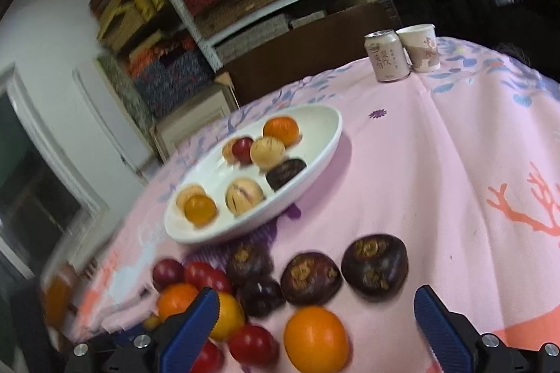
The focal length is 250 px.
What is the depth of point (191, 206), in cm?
25.9
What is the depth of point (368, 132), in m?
0.287
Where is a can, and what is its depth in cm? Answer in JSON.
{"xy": [385, 50], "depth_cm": 33.7}
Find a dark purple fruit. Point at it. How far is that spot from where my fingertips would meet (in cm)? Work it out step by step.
Where the fingertips would meet: pixel (319, 288), depth ≈ 12.9 cm
Dark purple fruit: pixel (376, 263), depth ≈ 14.2 cm
Ahead = object depth - fingertip depth = 14.2 - 12.9 = 1.3 cm
Right of the fingertips ≈ 3.3 cm
Down from the fingertips ≈ -1.1 cm
Distance = sqrt(ahead^2 + right^2 + down^2) = sqrt(1.3^2 + 3.3^2 + (-1.1)^2) = 3.7 cm
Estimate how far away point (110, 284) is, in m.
0.306
